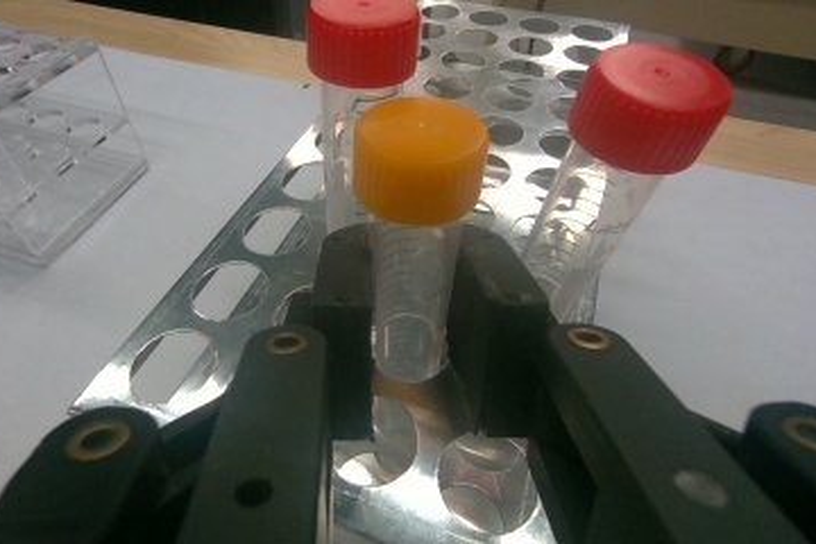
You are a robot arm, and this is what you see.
**As the image shows it, is the red cap near <651, 100> left or right of the orange-capped tube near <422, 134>?
[a] right [b] left**
[a] right

**Is a gripper opening of 50 millimeters wide enough to fit around the red cap near <651, 100>?
[a] No [b] Yes**
[b] Yes

